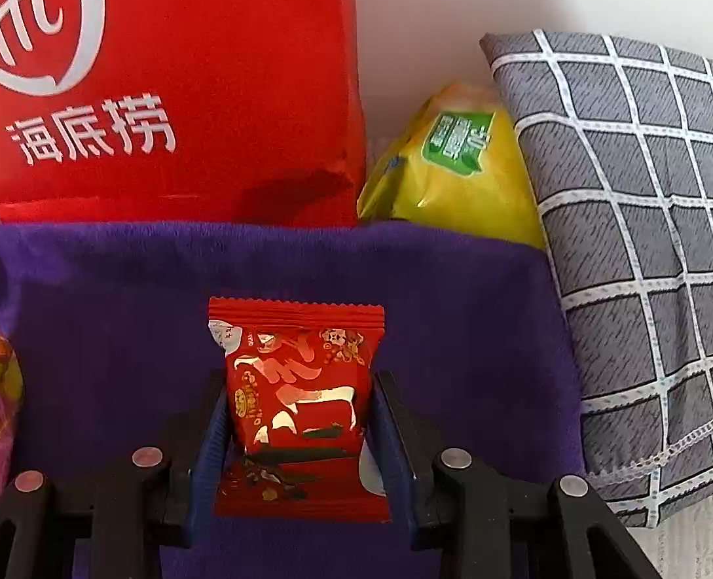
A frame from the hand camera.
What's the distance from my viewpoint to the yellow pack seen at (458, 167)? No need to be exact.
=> around 0.17 m
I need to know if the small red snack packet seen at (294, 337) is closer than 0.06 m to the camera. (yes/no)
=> no
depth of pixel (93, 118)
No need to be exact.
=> around 0.12 m
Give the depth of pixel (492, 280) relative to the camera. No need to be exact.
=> around 0.15 m
